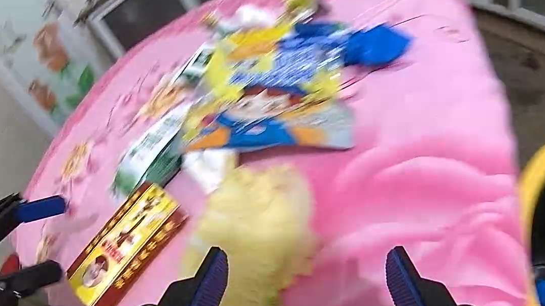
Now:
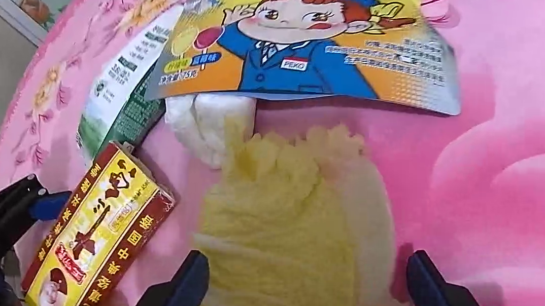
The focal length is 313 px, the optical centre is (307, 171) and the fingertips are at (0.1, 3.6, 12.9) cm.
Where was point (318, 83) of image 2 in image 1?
[271, 138]
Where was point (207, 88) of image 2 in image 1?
[210, 145]
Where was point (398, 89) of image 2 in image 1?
[315, 138]
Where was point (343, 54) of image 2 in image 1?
[285, 122]
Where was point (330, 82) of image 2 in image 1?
[277, 138]
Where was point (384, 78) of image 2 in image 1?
[307, 133]
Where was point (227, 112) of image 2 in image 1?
[220, 158]
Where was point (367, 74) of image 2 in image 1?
[298, 131]
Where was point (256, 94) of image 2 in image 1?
[237, 148]
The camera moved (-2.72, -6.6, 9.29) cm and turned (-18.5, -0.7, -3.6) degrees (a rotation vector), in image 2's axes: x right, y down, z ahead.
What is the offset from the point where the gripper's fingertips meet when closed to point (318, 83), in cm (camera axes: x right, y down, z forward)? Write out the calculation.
Same point in image 1: (271, 138)
Lens distortion: small
Without the rotation = (271, 138) rotated by (18.5, 0.7, 3.6) degrees = (277, 26)
Disparity in y = 26 - 83 = -57 px
Pixels from centre = 26 - 171 = -145 px
Depth = (focal length × move down - pixels from centre × move ahead) / disparity = (313 × (-6.6) - (-145) × 9.29) / (-57) = (-2065.8 - (-1347.05)) / (-57) = -718.75 / (-57) = 12.6 cm
Right of the camera ≈ 0.4 cm
Down from the camera ≈ -3.7 cm
Offset = (right, down, depth) - fingertips = (0.4, -3.7, 12.6) - (0.1, 3.6, 12.9) = (0.3, -7.3, -0.3) cm
Between the fingers? no
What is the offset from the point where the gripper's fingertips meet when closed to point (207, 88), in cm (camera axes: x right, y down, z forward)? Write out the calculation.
Same point in image 1: (210, 145)
Lens distortion: small
Without the rotation = (210, 145) rotated by (18.5, 0.7, 3.6) degrees = (211, 30)
Disparity in y = 30 - 88 = -58 px
Pixels from centre = 30 - 171 = -141 px
Depth = (focal length × move down - pixels from centre × move ahead) / disparity = (313 × (-6.6) - (-141) × 9.29) / (-58) = (-2065.8 - (-1309.89)) / (-58) = -755.91 / (-58) = 13.0 cm
Right of the camera ≈ -4.5 cm
Down from the camera ≈ -3.7 cm
Offset = (right, down, depth) - fingertips = (-4.5, -3.7, 13.0) - (0.1, 3.6, 12.9) = (-4.6, -7.3, 0.1) cm
Between the fingers? no
